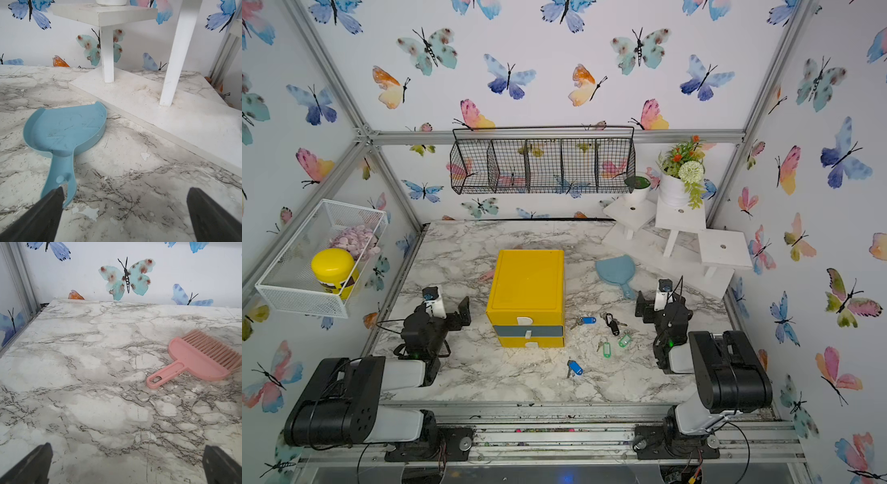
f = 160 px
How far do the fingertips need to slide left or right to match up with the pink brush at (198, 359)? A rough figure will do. Right: 5 inches
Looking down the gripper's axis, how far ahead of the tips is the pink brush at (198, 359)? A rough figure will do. 8 inches
